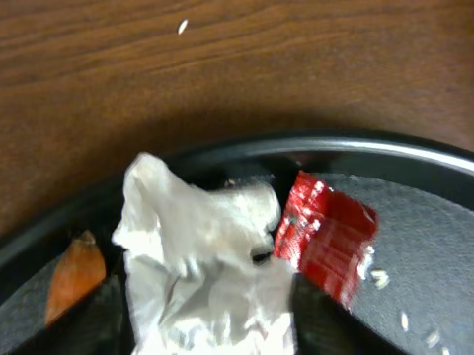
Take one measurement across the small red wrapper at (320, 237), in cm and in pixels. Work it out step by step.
Real size ~ 3.1 cm
Endpoints: (283, 219), (363, 259)
Size in pixels = sqrt((363 - 283)**2 + (259 - 219)**2) = 89 px
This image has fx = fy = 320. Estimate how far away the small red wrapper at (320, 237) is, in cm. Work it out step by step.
Distance = focal length * real size / size in pixels = 320 * 3.1 / 89 = 11.1 cm
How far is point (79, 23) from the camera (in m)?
0.131
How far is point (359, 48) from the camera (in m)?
0.139
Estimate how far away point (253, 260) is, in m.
0.113
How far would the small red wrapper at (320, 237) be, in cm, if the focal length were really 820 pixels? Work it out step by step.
Distance = focal length * real size / size in pixels = 820 * 3.1 / 89 = 28.6 cm
